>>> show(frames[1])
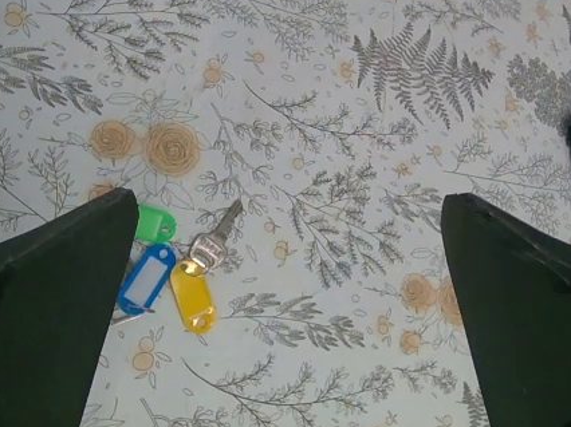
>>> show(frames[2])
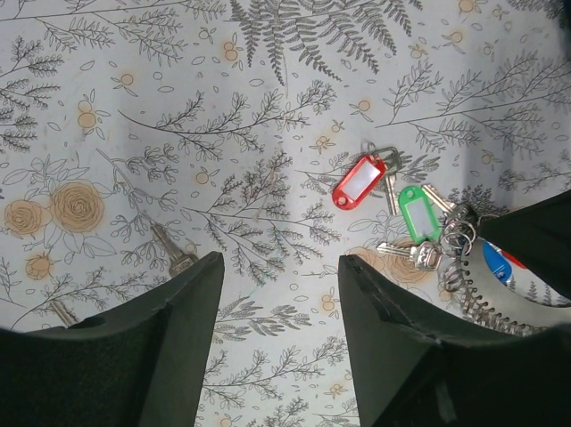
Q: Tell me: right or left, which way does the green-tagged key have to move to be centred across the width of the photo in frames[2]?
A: left
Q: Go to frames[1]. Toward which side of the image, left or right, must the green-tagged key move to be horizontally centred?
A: right
